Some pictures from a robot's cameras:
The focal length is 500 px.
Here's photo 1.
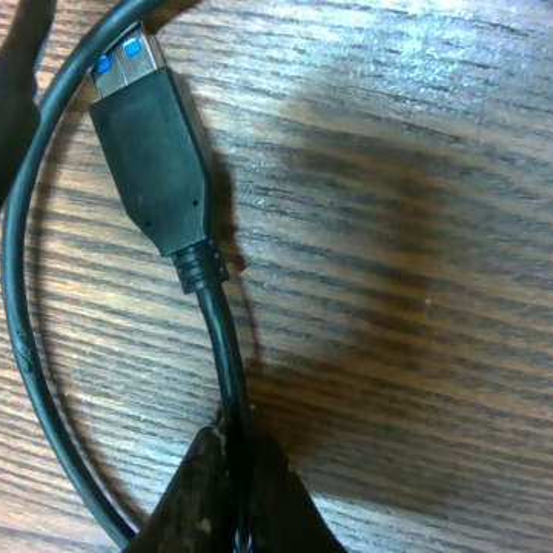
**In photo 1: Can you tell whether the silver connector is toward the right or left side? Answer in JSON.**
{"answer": "left"}

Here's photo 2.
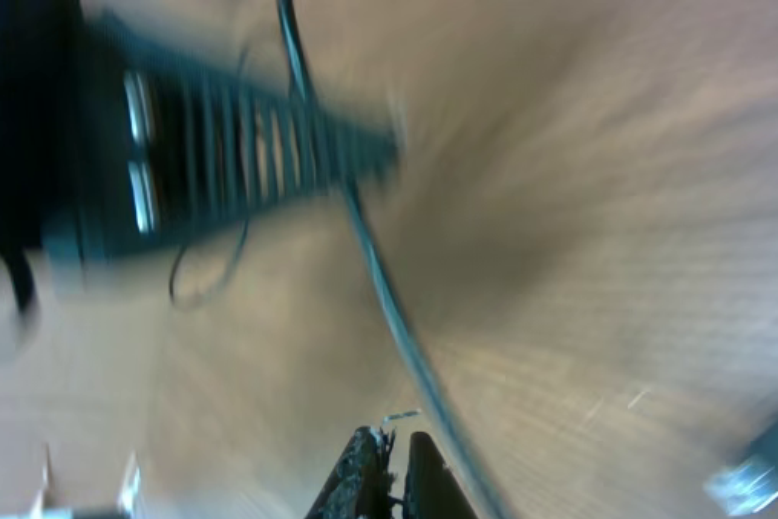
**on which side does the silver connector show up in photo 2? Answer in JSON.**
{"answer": "right"}

